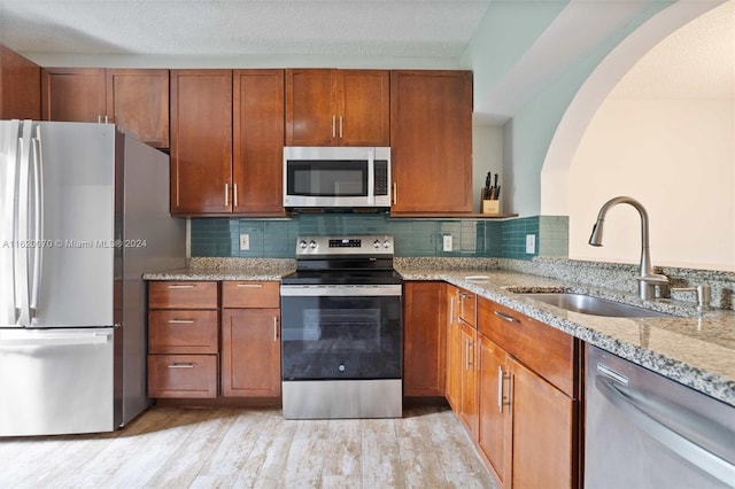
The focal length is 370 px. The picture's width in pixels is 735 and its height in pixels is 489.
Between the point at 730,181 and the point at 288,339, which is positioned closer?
the point at 288,339

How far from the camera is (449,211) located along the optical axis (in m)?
2.62

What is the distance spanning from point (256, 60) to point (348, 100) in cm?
88

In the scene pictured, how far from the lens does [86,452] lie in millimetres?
1894

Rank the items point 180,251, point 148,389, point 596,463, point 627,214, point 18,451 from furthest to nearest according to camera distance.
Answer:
point 627,214, point 180,251, point 148,389, point 18,451, point 596,463

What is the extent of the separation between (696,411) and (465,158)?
86.5 inches

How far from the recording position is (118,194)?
207cm

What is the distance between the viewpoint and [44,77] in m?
2.52

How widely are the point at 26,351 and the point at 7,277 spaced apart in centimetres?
41

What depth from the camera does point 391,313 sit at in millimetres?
2283

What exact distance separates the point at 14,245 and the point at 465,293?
2418mm

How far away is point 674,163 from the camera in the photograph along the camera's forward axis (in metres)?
3.34

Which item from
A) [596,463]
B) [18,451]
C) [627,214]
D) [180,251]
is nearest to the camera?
[596,463]

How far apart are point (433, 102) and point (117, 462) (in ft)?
9.22

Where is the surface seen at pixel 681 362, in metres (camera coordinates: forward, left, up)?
(0.63, -0.54, -0.20)

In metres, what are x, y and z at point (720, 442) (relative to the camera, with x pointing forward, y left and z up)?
(0.57, -0.55, -0.31)

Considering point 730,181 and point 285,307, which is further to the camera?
point 730,181

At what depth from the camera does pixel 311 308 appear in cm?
226

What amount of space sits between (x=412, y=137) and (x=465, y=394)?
1.70 meters

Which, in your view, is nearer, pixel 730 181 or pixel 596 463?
pixel 596 463

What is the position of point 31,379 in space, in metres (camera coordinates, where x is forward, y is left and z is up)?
(1.99, 1.82, -0.73)

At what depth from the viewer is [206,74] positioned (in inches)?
101

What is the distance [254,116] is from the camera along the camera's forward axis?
2582 millimetres
